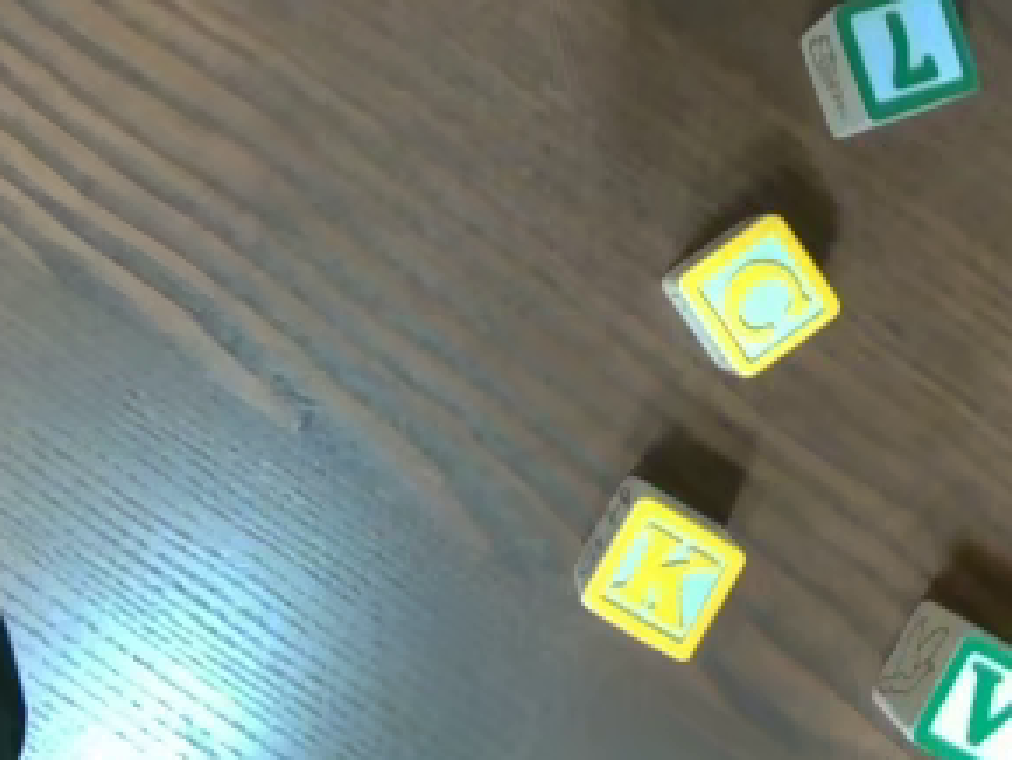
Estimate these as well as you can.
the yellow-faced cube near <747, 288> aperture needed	1.3 in
